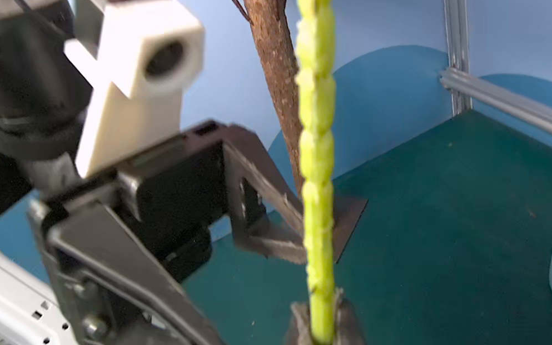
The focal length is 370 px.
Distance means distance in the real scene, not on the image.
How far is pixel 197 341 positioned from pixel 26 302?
362 mm

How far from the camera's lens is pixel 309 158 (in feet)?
0.24

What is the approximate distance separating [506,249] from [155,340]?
0.57m

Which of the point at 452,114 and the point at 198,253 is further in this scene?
the point at 452,114

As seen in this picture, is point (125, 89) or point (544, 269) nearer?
point (125, 89)

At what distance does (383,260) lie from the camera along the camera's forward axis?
24.65 inches

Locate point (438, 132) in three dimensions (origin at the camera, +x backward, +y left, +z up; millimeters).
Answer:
(-856, -393, 92)

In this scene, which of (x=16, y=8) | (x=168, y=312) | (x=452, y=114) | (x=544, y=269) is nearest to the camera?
(x=168, y=312)

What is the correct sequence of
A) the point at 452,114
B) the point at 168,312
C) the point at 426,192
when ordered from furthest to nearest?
1. the point at 452,114
2. the point at 426,192
3. the point at 168,312

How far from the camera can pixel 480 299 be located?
1.711ft

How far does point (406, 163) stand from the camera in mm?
802

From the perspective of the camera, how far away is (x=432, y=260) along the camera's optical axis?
596mm

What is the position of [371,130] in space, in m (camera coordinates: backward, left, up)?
(-0.826, -0.221, 0.093)

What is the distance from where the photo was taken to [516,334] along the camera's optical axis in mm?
472

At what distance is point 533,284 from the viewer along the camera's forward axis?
1.673ft

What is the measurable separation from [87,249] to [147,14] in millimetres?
93

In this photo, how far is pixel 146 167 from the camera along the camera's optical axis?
192mm

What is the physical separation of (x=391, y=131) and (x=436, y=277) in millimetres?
374

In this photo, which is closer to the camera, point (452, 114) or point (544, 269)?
point (544, 269)

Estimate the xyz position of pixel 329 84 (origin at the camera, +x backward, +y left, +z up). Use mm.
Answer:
(-66, -10, 15)

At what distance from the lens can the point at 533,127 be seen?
726 millimetres

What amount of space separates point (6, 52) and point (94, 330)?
0.444 feet

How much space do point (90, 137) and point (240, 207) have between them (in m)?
0.09
